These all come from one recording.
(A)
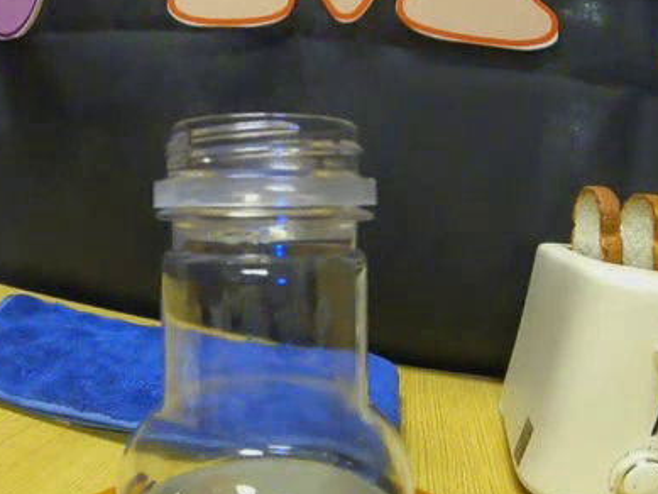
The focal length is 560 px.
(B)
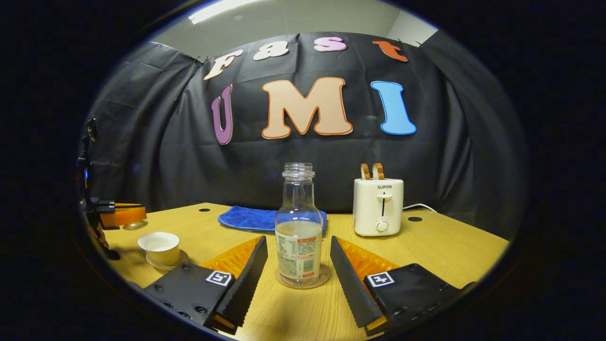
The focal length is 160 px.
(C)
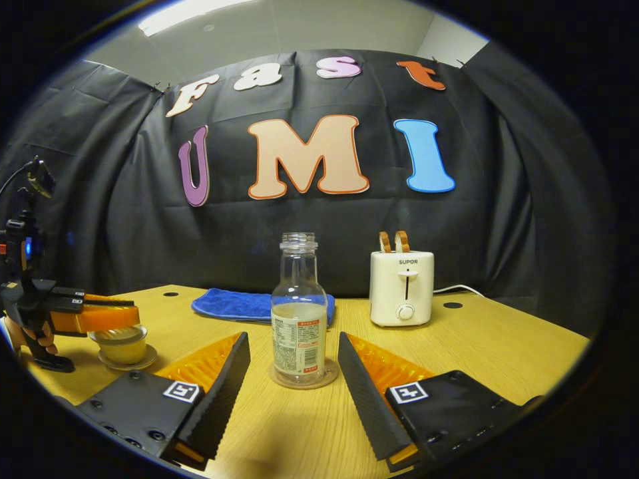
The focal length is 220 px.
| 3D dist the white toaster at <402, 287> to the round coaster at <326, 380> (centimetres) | 23.1 |
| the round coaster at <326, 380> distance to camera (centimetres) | 21.6 |
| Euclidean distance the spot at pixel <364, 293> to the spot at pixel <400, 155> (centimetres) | 49.2 |
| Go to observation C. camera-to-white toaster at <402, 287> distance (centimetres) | 36.7 |
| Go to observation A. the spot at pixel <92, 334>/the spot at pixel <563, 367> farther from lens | spot at pixel <92, 334> |
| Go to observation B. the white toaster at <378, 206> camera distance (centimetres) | 32.0 |
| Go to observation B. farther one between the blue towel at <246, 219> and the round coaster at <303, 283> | blue towel |
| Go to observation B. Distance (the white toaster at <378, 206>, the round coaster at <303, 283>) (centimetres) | 25.3 |
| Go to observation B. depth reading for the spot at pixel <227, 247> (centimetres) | 28.9 |
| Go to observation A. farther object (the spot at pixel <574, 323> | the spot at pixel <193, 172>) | spot at pixel <574, 323> |
